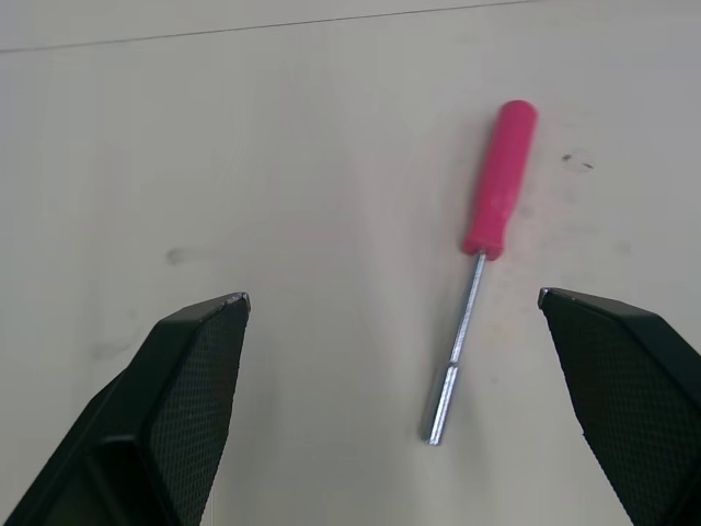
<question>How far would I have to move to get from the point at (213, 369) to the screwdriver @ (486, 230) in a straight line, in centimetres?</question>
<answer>15.7 cm</answer>
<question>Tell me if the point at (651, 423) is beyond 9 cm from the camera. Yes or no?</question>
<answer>No</answer>
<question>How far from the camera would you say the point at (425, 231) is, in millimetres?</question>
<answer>214 mm</answer>
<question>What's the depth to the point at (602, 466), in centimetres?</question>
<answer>7.7 cm</answer>
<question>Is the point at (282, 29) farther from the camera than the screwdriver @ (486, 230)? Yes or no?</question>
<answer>Yes</answer>
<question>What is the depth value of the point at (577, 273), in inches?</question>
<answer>7.9 in</answer>
